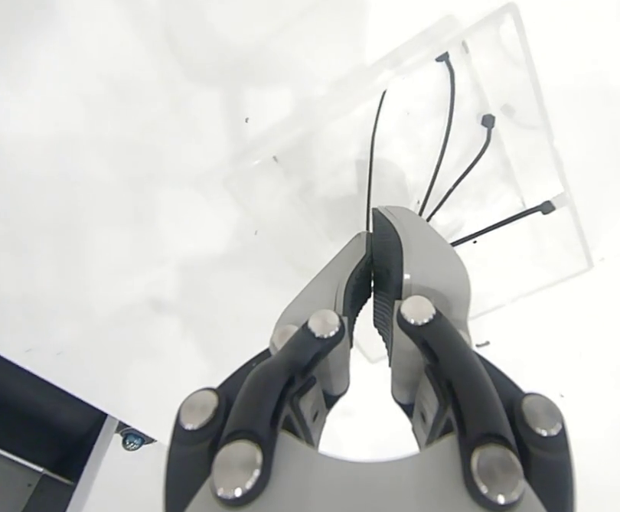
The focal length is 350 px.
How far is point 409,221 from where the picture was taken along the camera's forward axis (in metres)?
0.107

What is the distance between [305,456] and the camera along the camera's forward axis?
6.5cm

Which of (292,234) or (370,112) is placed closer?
(370,112)

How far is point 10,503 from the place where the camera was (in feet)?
1.915

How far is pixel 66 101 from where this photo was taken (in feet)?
0.468

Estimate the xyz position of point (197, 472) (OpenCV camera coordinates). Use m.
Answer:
(-0.019, 0.039, 0.070)

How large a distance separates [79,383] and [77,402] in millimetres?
521

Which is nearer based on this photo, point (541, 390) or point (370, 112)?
point (370, 112)

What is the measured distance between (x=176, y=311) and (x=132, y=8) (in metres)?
0.134

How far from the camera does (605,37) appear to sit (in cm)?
10.2

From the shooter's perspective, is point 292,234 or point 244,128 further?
point 292,234

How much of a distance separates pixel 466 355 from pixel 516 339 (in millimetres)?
140

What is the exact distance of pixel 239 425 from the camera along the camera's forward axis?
0.070 m

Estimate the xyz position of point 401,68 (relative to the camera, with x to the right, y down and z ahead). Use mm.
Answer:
(35, -71, 118)

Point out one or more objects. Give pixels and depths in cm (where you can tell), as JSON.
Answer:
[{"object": "thin black zip tie", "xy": [370, 171]}, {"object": "white table", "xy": [42, 80], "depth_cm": 14.0}, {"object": "clear shallow tray", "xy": [524, 52]}]

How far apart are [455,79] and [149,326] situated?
0.628 ft

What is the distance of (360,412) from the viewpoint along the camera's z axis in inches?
8.96

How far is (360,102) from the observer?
0.127 metres
